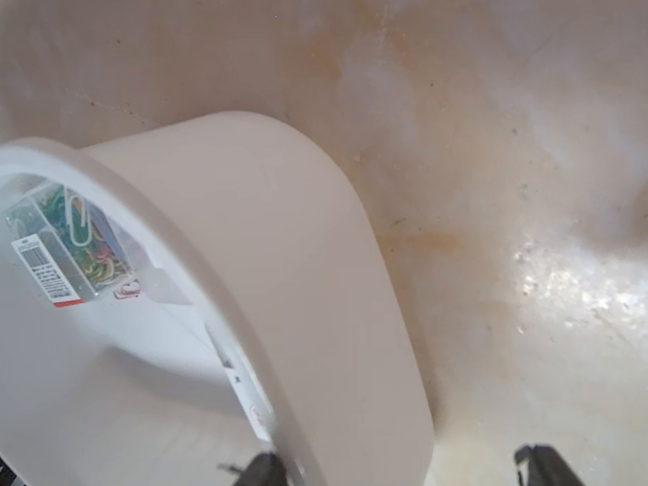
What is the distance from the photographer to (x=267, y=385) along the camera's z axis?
9.6 centimetres

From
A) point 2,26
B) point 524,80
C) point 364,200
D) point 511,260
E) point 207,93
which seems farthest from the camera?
point 2,26

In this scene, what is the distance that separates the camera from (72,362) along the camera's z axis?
281mm

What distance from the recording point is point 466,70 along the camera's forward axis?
107 millimetres

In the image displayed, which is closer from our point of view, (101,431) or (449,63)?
(449,63)

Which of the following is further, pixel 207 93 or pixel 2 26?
pixel 2 26

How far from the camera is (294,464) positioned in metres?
0.099

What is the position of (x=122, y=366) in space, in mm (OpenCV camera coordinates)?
(-108, 63, 286)

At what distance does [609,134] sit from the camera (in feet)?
0.309

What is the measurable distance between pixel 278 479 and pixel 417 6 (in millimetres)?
101

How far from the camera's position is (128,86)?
0.188 m

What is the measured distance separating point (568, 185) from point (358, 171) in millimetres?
60

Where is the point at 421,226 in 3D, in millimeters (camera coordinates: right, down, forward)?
(29, -5, 135)

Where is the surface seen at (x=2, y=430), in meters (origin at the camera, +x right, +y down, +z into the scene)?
(-0.153, 0.085, 0.262)

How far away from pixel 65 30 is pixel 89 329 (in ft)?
0.498

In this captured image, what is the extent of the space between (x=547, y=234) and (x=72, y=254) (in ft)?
0.672

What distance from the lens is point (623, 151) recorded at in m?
0.094

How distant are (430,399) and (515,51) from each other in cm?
11.4

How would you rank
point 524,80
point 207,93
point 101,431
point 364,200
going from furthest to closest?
1. point 101,431
2. point 207,93
3. point 364,200
4. point 524,80

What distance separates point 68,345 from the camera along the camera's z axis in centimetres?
28.0

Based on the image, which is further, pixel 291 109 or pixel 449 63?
pixel 291 109

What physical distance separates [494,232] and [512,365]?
0.043 m

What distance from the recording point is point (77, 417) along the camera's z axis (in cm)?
27.7
